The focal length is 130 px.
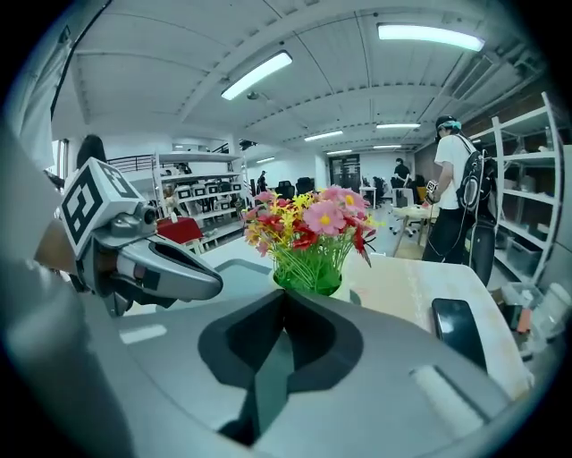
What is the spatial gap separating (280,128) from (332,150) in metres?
2.510

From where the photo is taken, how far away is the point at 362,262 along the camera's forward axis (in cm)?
31.7

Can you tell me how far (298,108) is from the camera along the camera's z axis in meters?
2.665

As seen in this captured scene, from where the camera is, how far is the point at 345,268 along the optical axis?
0.303m

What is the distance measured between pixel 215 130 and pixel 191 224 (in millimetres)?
2765

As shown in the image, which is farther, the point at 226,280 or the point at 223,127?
the point at 223,127

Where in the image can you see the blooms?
(307, 232)

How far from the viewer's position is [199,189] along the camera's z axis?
2432 mm

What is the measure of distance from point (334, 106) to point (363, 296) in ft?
12.949

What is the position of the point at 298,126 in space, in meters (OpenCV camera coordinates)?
(0.354, -3.082, 3.690)

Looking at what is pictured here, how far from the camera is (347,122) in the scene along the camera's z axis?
11.387ft

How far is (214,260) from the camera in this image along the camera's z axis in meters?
0.399

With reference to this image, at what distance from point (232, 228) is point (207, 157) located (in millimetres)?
1704

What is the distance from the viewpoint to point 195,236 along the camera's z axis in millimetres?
1538

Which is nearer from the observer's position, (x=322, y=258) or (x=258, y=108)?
(x=322, y=258)

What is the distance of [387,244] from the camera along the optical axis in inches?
74.12

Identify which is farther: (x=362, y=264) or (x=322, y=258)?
(x=362, y=264)

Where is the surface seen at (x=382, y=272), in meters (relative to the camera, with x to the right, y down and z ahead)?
(0.221, 0.108, 0.266)
